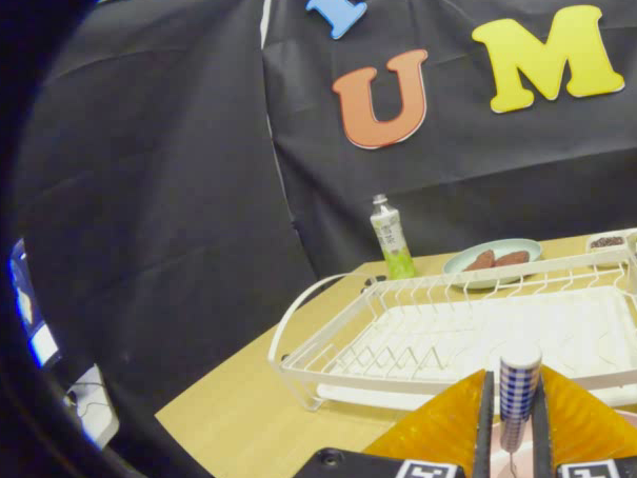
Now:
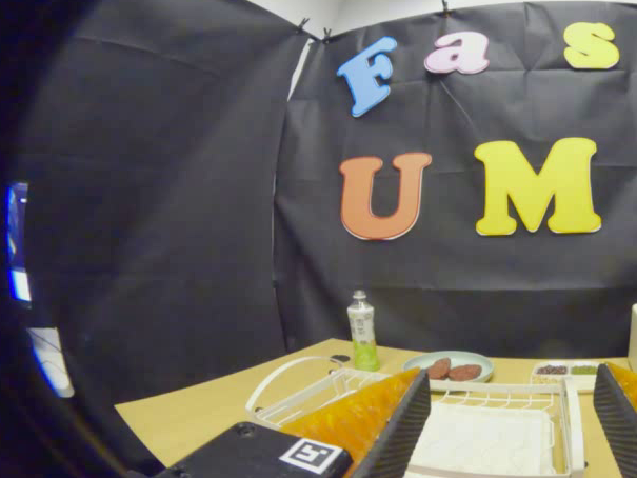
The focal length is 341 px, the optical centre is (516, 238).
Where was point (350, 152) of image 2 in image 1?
[339, 71]
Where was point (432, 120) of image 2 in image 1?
[418, 20]
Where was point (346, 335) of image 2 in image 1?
[377, 250]
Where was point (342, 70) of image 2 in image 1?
[311, 4]
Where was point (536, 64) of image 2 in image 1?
out of view
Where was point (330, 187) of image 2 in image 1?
[327, 110]
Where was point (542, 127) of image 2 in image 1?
[539, 2]
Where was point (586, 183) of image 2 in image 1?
[599, 45]
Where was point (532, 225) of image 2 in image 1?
[550, 93]
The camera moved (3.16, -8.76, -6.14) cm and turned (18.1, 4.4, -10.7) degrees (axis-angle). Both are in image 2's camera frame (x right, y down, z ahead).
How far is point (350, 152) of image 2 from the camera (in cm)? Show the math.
In image 1: (339, 71)
Lens distortion: too large to triangulate
Depth: about 98.2 cm
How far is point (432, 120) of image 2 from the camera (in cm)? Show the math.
In image 1: (418, 20)
Lens distortion: too large to triangulate
Depth: about 97.8 cm
